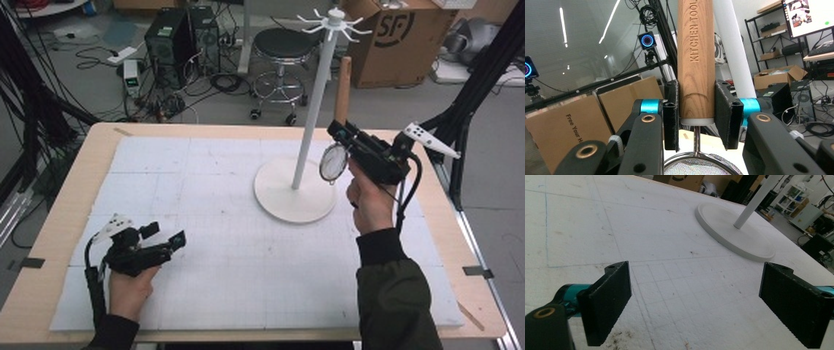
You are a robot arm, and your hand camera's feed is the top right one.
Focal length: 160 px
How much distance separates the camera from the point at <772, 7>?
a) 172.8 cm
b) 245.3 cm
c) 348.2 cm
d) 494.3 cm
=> b)
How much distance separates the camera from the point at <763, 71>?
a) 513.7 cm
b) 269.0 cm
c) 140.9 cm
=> b)
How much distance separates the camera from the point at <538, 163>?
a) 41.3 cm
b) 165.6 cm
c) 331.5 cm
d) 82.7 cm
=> b)
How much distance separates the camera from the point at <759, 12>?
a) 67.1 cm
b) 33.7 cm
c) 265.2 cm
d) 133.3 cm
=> c)
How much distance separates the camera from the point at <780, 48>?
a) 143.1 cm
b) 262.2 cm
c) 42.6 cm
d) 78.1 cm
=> b)
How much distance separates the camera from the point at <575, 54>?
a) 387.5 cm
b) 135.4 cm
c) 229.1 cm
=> c)
